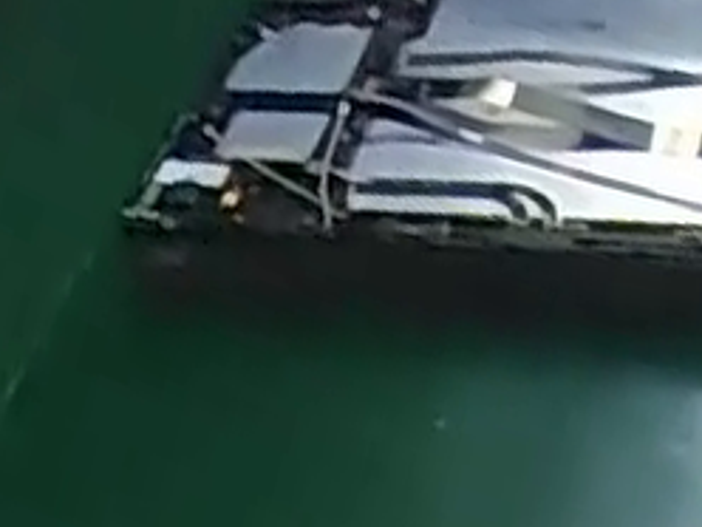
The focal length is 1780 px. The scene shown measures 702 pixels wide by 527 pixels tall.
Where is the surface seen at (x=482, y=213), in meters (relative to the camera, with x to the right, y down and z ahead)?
(0.038, -0.015, 0.522)

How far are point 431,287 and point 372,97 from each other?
0.273 ft

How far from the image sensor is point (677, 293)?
49.6 cm

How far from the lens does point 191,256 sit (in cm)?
54.3

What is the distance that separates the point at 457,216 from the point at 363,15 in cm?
11.6

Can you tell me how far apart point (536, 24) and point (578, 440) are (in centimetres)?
17.0

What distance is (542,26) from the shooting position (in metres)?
0.586

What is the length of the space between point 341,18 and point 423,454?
18.9cm

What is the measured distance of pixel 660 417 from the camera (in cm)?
48.2

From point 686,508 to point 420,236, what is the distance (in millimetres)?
119

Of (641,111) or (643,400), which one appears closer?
(643,400)

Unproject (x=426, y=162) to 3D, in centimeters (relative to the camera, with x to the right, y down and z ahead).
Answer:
(2.3, -3.1, 54.8)

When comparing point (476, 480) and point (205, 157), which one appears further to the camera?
point (205, 157)

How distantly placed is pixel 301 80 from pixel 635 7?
0.112 meters

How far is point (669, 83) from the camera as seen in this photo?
1.825 ft

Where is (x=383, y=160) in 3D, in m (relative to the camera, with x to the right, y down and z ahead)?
(0.010, -0.032, 0.554)

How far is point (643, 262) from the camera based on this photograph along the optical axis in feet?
1.624

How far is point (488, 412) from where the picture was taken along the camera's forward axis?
49.0 centimetres

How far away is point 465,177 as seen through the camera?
0.538 m

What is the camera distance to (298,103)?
1.923 ft

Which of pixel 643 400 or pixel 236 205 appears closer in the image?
pixel 643 400
